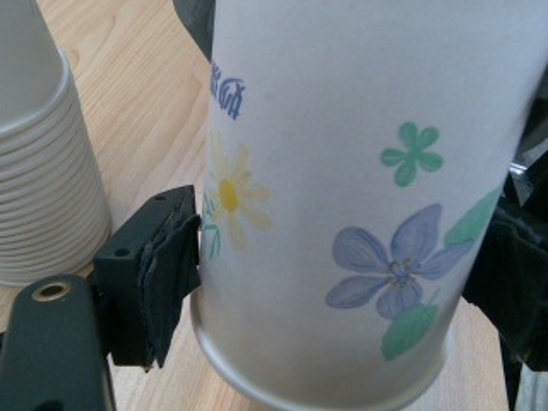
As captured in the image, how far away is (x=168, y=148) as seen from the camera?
26.5 cm

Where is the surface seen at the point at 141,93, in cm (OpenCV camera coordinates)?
(-10.4, -8.8, 29.3)

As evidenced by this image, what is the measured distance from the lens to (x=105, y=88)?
290 mm

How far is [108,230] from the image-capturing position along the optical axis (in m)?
0.216

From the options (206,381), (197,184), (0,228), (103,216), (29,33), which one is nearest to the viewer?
(29,33)

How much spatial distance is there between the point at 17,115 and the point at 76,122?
0.093 ft

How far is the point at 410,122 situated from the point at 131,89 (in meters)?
0.290

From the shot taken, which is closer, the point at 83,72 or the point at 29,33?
the point at 29,33

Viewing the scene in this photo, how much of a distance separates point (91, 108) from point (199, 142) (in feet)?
0.271

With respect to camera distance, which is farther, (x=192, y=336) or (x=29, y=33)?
(x=192, y=336)

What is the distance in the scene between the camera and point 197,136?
10.88 inches

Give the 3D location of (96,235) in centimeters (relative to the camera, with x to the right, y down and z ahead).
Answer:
(-9.5, 1.6, 20.2)

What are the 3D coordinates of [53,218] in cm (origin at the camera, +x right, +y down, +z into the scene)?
(-9.7, 0.6, 16.6)

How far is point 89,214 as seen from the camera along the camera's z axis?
18.8 cm

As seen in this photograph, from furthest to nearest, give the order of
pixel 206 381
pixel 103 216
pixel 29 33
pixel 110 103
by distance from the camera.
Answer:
pixel 110 103 > pixel 103 216 > pixel 206 381 > pixel 29 33

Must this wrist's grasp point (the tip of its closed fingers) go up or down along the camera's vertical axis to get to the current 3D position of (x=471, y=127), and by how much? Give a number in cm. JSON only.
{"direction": "up", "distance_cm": 1.8}

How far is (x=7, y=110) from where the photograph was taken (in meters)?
0.123

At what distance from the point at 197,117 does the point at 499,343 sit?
25.6 centimetres

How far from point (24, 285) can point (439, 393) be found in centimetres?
22.4

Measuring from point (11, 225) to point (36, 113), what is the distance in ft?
0.173

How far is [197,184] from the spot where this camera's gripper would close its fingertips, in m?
0.152

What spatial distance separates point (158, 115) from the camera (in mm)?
282

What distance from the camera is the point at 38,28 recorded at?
0.127 m

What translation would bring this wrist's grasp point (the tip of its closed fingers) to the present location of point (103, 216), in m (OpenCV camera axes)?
(-0.106, -0.001, 0.092)

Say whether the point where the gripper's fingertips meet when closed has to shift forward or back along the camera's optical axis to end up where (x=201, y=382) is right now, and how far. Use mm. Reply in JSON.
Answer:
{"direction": "forward", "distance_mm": 66}

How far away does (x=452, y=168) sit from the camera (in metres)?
0.050

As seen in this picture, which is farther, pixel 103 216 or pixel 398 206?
pixel 103 216
